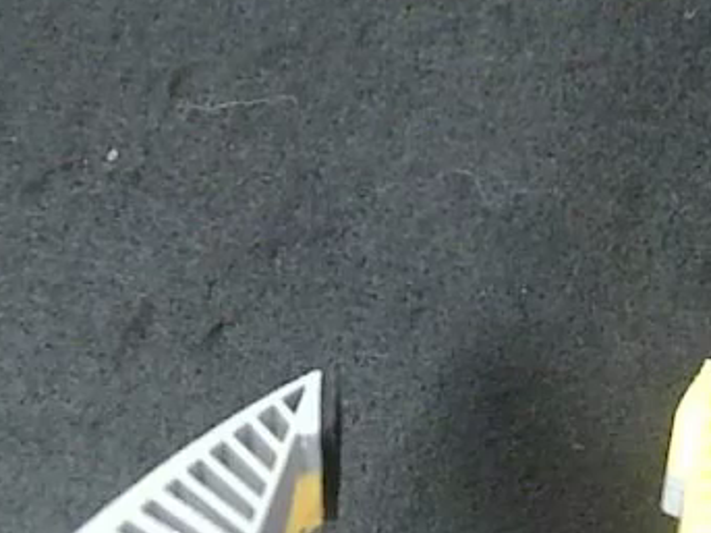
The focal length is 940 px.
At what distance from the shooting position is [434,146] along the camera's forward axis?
160mm

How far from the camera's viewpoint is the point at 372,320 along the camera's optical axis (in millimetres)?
158

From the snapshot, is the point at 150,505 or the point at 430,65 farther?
the point at 430,65

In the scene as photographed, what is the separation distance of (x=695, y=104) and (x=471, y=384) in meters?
0.059

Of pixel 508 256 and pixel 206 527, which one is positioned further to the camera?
pixel 508 256

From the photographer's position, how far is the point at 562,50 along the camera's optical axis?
15.9cm

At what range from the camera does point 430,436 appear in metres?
0.154

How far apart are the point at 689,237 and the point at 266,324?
0.071 m

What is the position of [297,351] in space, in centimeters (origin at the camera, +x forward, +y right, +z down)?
(15.9, -1.0, 1.4)

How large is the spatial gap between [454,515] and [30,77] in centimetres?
10.6

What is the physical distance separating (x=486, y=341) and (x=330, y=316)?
1.04 inches

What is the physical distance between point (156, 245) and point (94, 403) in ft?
0.094

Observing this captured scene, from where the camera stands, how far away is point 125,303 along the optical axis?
16.4 centimetres

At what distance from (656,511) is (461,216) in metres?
0.056

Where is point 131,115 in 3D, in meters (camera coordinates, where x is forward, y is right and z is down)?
(0.167, -0.039, -0.027)

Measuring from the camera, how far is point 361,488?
15.5cm

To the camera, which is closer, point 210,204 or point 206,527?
point 206,527

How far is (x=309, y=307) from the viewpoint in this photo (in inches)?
6.28

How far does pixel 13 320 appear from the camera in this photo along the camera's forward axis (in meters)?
0.166

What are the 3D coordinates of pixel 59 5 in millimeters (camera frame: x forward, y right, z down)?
(171, -53, -47)

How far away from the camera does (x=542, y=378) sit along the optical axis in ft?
0.503
